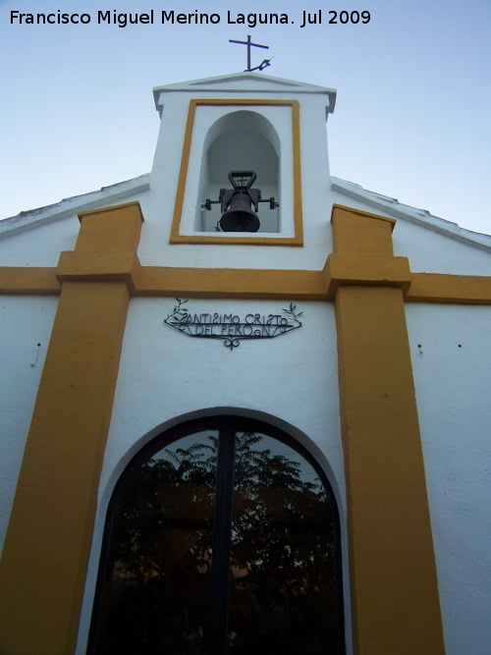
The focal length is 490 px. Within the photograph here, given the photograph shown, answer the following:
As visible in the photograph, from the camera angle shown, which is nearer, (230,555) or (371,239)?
(230,555)

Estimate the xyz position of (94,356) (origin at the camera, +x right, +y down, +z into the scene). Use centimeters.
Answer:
(-119, 23, 388)

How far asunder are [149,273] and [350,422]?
2.20 m

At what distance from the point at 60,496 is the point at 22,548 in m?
0.38

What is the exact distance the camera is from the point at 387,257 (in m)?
4.29

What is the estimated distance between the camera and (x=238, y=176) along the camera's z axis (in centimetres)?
588

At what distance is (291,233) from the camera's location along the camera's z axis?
4.82 meters

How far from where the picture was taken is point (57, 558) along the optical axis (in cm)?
321

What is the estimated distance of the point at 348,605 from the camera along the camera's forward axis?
331cm

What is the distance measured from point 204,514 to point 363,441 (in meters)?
1.35

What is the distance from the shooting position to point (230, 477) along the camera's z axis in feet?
13.0

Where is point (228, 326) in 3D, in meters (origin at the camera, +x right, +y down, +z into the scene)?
(-0.15, -0.01, 4.25)

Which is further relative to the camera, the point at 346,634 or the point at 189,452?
the point at 189,452

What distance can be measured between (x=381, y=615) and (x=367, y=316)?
2127 millimetres

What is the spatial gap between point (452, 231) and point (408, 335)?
4.52ft

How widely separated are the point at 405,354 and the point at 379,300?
20.5 inches

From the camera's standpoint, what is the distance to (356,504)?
131 inches

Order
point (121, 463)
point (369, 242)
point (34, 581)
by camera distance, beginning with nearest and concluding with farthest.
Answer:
point (34, 581) → point (121, 463) → point (369, 242)

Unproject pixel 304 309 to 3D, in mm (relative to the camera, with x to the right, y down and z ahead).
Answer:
(522, -155, 4328)

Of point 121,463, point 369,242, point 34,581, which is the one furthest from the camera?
point 369,242

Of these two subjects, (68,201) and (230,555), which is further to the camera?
(68,201)

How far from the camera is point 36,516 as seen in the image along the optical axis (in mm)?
3332

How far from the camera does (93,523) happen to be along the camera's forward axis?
3480mm
